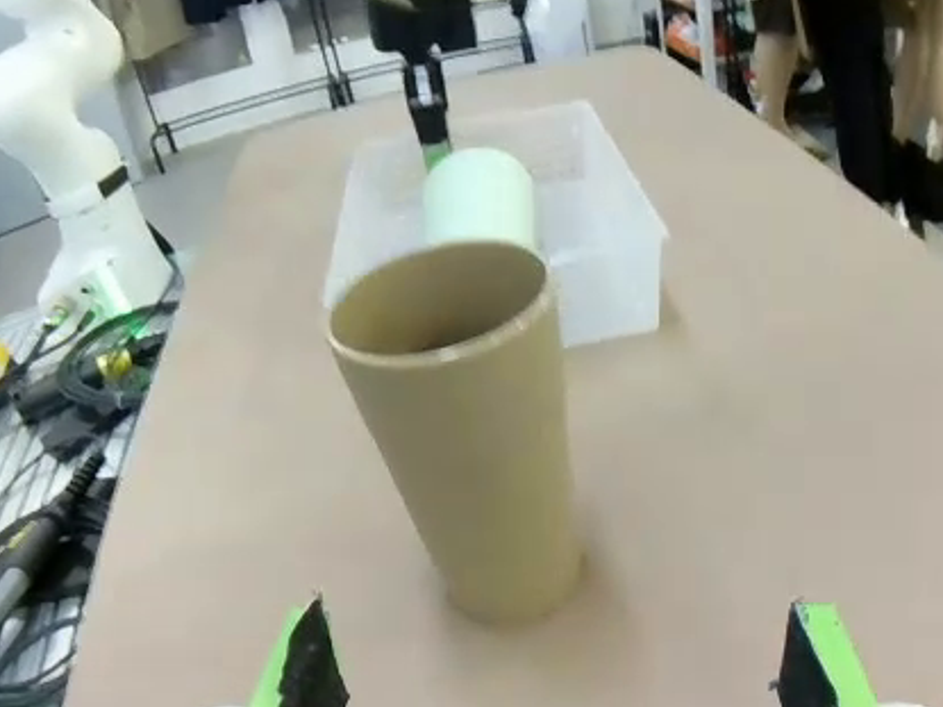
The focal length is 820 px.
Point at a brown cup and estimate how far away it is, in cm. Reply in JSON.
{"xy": [464, 442], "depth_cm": 28.6}
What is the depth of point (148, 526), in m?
0.451
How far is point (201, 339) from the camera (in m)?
0.621
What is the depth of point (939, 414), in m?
0.427
